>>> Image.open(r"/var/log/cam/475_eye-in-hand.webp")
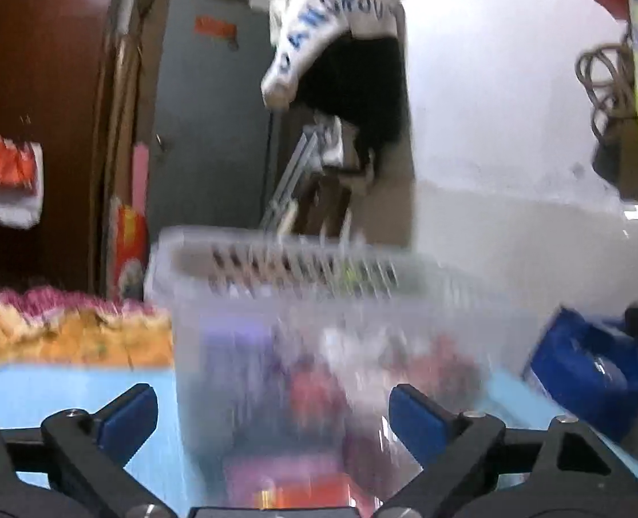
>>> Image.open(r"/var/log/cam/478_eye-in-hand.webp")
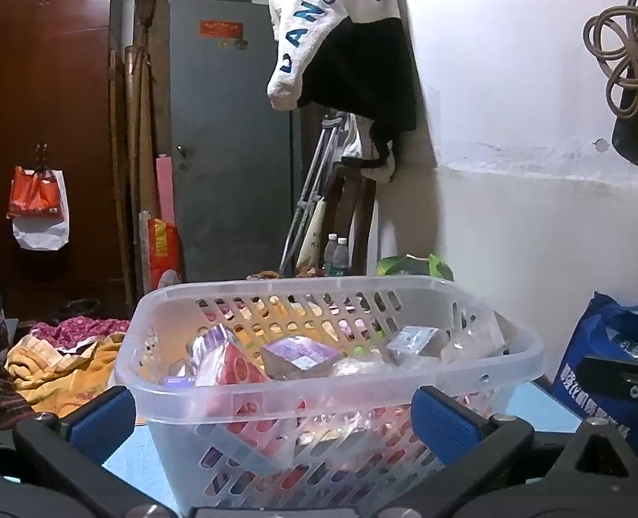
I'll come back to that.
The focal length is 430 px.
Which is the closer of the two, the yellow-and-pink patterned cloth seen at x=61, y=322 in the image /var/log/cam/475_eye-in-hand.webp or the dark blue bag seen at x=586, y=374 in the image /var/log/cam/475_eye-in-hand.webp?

dark blue bag

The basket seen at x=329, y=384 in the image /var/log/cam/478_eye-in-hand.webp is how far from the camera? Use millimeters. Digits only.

213

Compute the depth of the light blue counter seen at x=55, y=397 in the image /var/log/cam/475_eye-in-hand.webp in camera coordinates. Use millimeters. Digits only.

287

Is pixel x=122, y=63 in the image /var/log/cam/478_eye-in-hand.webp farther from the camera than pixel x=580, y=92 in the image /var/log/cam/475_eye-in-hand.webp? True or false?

true

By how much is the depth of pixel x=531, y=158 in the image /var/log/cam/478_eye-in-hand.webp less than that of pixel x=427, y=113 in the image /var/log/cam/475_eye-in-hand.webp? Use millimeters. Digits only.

378

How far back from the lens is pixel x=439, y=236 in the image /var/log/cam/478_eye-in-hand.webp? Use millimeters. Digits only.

1295

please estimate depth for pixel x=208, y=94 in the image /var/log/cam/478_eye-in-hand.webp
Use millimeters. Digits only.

2423

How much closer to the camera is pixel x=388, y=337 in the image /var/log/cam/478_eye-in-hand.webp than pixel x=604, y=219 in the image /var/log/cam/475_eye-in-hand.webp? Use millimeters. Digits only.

314

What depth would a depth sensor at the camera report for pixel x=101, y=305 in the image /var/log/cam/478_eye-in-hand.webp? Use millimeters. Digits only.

2169

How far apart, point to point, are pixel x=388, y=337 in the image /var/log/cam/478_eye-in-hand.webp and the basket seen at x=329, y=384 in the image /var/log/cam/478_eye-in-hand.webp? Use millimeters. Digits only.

212

